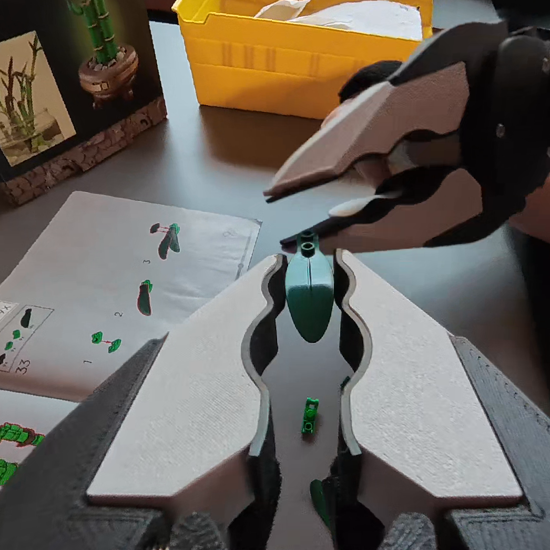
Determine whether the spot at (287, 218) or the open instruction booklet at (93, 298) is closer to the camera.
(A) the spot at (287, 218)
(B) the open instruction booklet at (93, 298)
B
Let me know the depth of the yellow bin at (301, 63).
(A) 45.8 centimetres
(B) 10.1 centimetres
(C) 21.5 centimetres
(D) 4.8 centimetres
A
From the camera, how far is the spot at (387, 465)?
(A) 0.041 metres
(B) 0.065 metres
B
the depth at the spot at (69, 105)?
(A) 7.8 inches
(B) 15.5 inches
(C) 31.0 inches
B
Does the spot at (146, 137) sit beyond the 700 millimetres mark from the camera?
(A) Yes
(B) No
B
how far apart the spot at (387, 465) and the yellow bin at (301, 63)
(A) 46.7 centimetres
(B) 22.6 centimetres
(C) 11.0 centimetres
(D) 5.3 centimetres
A
